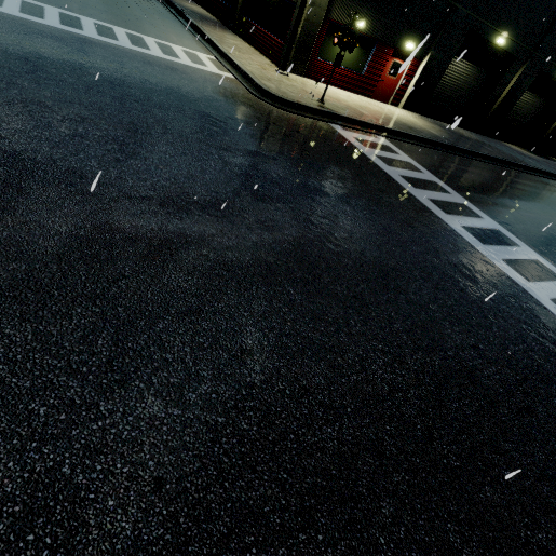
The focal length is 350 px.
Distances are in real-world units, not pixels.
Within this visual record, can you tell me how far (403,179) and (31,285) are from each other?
34.5ft

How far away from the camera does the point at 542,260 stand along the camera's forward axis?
32.4 feet

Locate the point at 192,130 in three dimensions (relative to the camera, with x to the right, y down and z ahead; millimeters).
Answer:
(-1996, -3401, 8261)

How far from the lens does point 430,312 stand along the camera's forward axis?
575cm

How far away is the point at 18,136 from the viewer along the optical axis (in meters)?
5.50

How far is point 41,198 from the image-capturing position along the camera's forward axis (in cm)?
455

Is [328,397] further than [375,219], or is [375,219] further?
[375,219]

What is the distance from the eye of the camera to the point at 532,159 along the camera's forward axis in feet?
83.3

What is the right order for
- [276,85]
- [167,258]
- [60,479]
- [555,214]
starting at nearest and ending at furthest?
1. [60,479]
2. [167,258]
3. [276,85]
4. [555,214]

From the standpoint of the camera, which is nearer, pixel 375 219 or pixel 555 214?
pixel 375 219

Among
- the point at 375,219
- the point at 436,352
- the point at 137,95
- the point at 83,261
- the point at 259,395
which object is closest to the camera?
the point at 259,395

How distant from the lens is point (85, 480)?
2336 mm

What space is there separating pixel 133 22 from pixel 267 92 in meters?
7.52

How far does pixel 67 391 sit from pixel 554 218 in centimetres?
1769

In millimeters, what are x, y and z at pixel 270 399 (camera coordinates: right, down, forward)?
(-79, 1240, 3399)

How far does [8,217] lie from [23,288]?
125 centimetres

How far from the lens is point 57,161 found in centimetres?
534

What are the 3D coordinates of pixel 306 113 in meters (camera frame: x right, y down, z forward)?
(1.00, -5.90, 13.11)

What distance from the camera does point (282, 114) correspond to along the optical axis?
39.8 ft

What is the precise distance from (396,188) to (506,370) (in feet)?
21.1

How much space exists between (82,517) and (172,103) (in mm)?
9407

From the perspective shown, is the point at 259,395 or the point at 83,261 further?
the point at 83,261

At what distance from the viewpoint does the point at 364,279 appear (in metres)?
5.83
